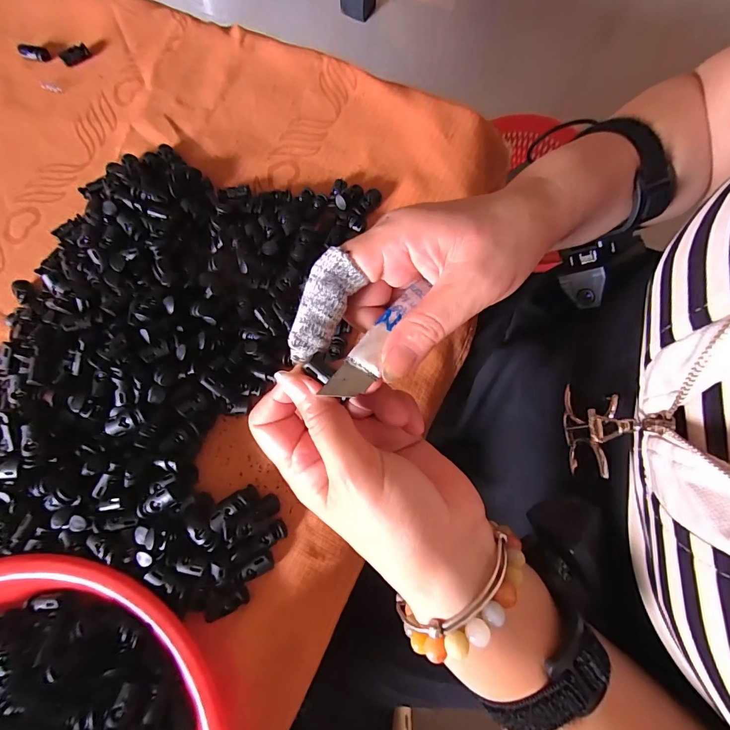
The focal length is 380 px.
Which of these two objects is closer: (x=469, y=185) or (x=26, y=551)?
(x=26, y=551)

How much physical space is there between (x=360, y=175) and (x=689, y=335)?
279mm

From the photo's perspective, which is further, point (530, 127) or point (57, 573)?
point (530, 127)

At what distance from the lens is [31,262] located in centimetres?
31.3

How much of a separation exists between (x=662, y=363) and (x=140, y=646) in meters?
0.313

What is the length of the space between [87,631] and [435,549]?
22.2cm

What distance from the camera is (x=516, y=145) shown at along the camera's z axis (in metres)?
0.656

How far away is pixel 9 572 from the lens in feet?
0.774

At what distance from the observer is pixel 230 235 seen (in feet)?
0.967

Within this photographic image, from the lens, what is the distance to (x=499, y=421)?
0.989 feet

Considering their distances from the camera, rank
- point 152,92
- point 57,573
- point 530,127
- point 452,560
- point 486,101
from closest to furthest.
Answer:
point 452,560 < point 57,573 < point 152,92 < point 530,127 < point 486,101

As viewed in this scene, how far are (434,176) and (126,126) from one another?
284mm

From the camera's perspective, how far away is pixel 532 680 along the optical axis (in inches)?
6.43

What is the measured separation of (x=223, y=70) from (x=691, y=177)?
0.394 m

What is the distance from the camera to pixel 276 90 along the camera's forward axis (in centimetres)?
35.9

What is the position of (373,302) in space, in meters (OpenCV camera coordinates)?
(0.004, -0.032, 0.192)

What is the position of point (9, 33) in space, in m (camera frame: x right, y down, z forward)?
(-0.348, -0.325, 0.369)

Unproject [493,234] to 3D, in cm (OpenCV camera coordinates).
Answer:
(5.6, -5.7, 16.5)

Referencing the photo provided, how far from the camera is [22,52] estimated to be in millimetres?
361

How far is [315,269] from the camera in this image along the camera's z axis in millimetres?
177

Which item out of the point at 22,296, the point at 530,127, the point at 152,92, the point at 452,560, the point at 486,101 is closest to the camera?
the point at 452,560

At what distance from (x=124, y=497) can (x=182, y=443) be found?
47 mm

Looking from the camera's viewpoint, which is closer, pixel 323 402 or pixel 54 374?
pixel 323 402
